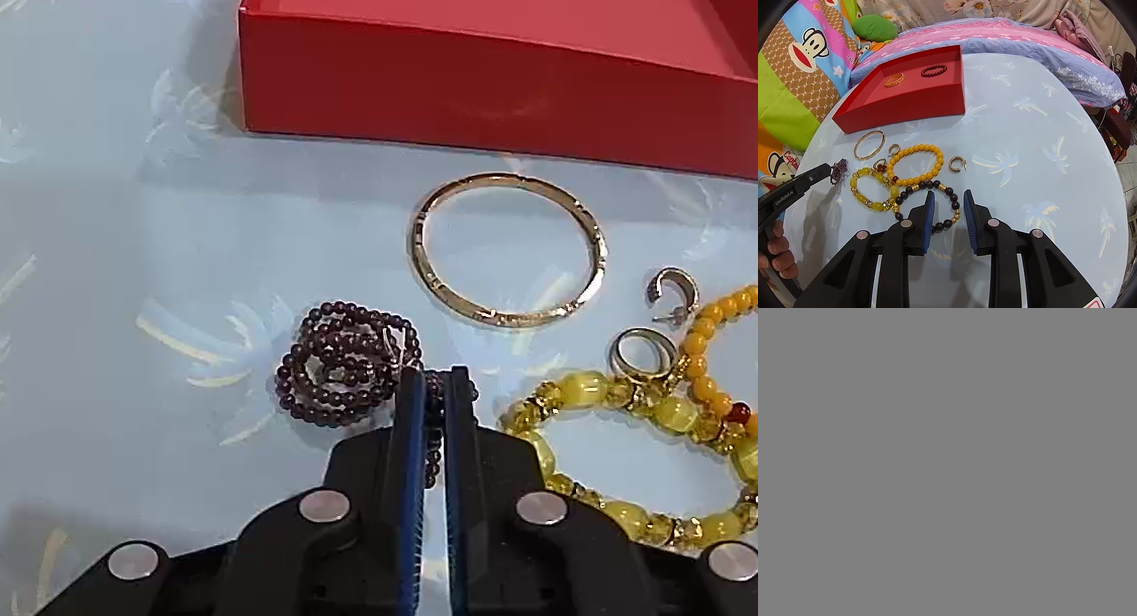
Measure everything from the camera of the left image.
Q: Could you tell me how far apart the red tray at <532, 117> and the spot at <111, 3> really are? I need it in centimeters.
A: Around 18.2 cm.
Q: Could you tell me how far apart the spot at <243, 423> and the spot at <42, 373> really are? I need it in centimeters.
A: Around 5.9 cm.
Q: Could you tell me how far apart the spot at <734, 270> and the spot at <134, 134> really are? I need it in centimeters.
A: Around 21.5 cm.
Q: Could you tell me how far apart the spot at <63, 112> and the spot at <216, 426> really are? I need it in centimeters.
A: Around 12.7 cm.
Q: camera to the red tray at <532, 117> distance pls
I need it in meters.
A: Around 0.189 m.
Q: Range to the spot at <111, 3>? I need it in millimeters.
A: Around 224 mm.
